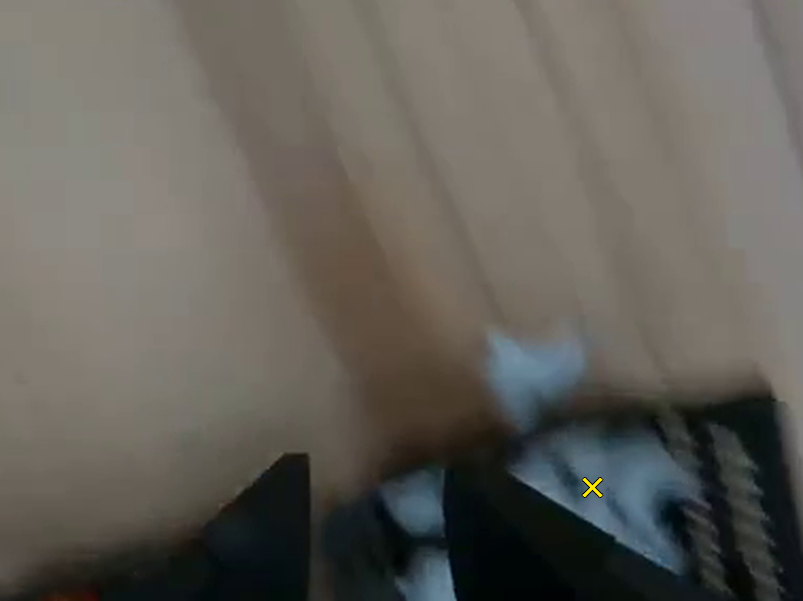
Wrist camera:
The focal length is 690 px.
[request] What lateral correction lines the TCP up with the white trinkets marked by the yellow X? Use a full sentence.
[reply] The lateral offset of the white trinkets marked by the yellow X from the gripper fingertips is 73 mm to the right.
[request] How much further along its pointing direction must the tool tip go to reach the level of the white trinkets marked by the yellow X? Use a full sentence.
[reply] Along the gripper's pointing direction, the white trinkets marked by the yellow X lies ahead of the fingertips by 82 mm.
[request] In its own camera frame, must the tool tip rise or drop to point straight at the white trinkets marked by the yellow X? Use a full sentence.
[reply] In the wrist camera image, pointing straight at the white trinkets marked by the yellow X requires the gripper to move down.
